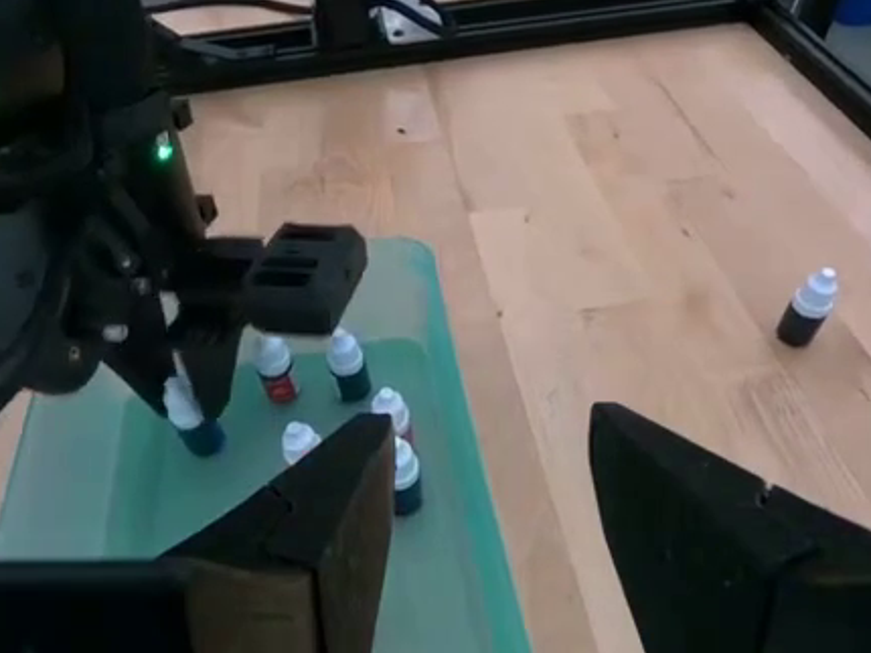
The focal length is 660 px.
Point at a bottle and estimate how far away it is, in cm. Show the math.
Pixel: (813, 303)
Edges: (788, 343), (833, 268)
Apparent size = √((833 - 788)² + (343 - 268)²) = 87 px
Physical size ≈ 4.6 cm
Distance from the camera = focal length × physical size / apparent size = 660 × 4.6 / 87 = 34.9 cm
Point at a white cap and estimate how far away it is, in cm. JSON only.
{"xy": [294, 430], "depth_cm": 29.2}
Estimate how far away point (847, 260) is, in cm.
39.2
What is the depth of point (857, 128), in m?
0.48
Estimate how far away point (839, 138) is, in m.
0.47
